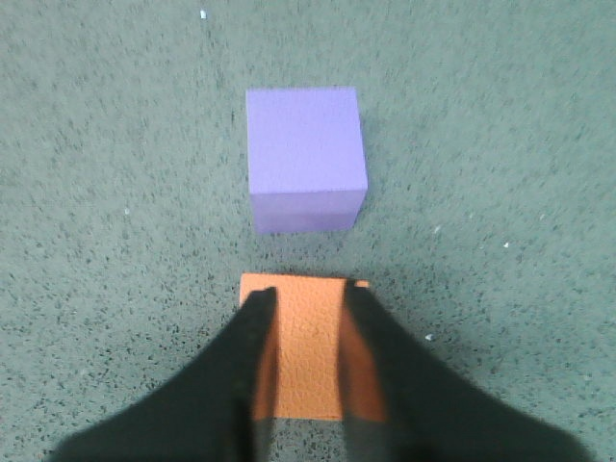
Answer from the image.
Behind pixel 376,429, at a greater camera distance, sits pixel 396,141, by 234 mm.
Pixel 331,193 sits 239 mm from the camera.
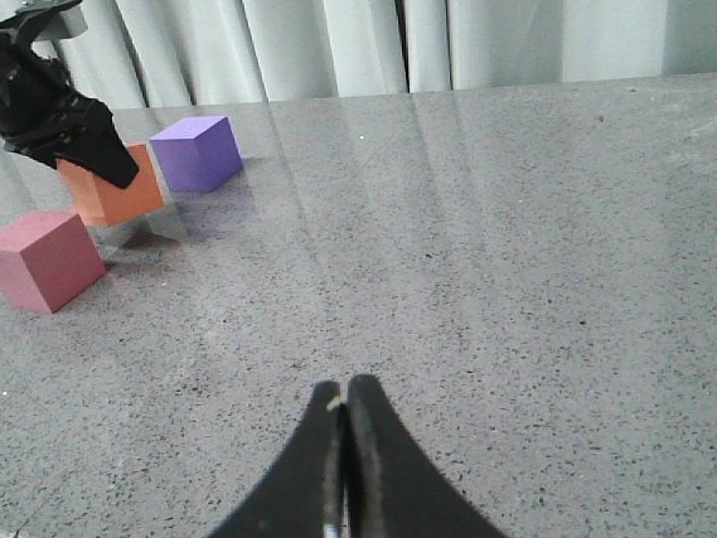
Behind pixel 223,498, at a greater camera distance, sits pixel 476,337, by 61 mm.
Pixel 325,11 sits 767 mm from the camera.
